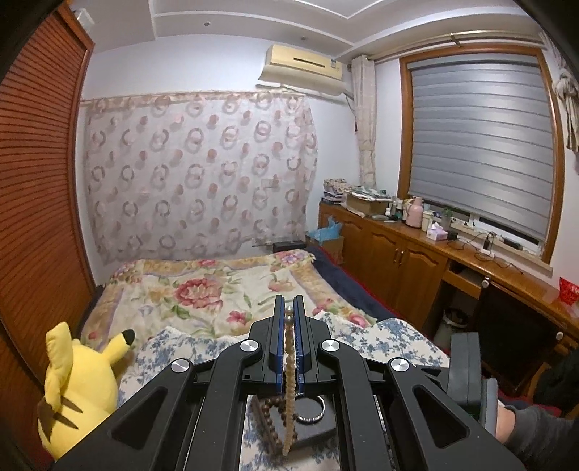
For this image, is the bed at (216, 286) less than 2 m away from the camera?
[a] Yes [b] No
[a]
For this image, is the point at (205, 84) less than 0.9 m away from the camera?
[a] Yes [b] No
[b]
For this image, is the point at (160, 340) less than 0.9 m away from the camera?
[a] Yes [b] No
[a]
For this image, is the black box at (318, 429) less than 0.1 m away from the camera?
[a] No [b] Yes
[a]
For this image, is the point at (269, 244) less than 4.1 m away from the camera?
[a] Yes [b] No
[a]
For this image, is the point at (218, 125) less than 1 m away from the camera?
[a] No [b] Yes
[a]
